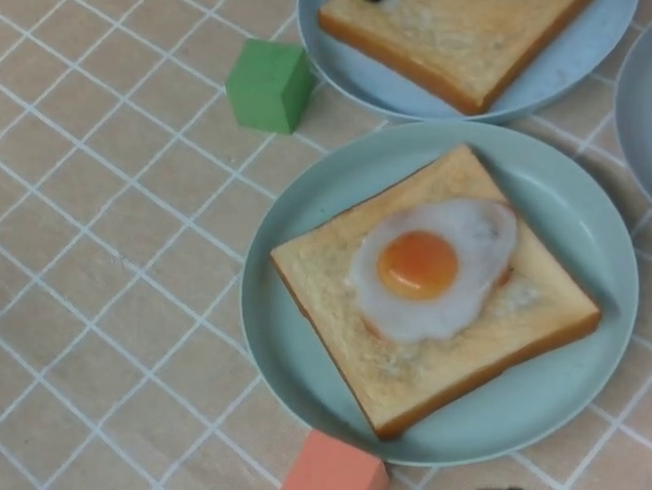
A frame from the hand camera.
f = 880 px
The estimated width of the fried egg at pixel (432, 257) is 7.4 cm.
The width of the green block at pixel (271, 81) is 4.8 cm.
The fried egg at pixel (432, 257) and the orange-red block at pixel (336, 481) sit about 12.1 cm from each other.
